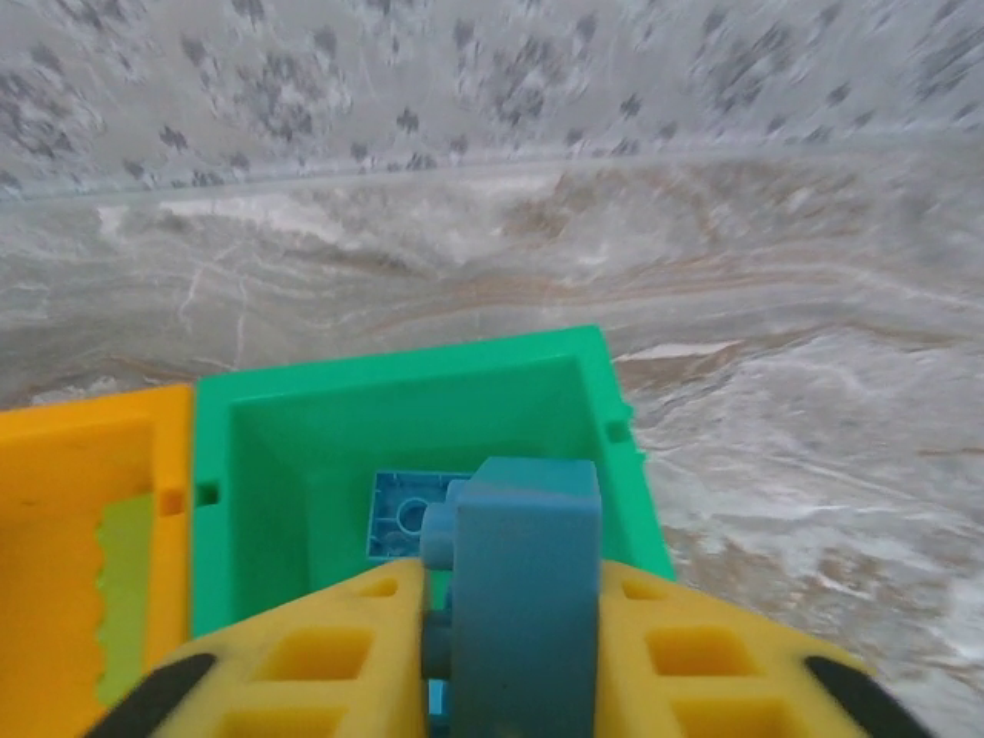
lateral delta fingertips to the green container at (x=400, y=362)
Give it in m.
0.031 m to the left
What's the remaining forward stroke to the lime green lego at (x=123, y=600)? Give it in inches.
2.6 in
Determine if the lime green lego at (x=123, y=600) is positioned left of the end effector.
yes
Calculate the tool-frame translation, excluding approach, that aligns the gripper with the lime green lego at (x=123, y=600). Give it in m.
0.120 m to the left / 0.074 m down
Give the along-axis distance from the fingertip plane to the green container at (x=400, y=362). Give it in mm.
91 mm
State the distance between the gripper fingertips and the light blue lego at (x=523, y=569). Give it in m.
0.016 m
